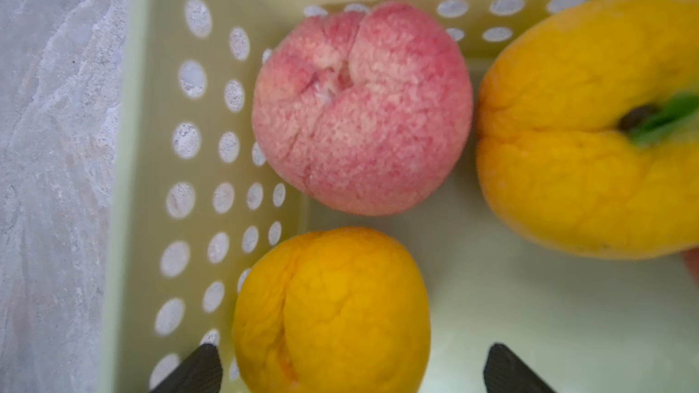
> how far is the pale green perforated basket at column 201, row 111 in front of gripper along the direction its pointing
It's 2.4 centimetres.
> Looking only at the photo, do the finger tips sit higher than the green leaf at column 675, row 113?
No.
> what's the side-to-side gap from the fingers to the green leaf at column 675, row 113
Estimate: 6.6 centimetres to the right.
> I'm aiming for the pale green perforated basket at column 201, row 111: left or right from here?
Hmm, left.
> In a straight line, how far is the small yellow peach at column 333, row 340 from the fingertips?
Something like 1.8 centimetres.
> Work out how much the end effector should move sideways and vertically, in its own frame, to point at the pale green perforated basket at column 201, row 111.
It's 4.4 centimetres to the left and 6.6 centimetres up.
